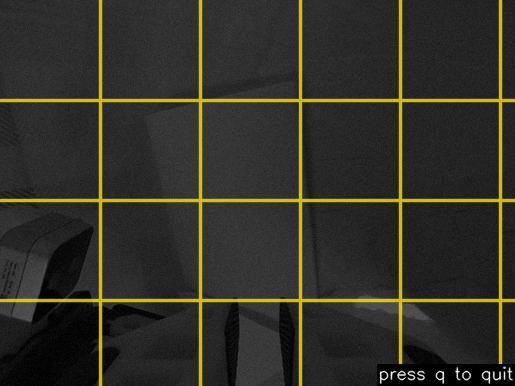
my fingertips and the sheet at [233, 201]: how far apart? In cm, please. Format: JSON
{"estimate_cm": 6.1}
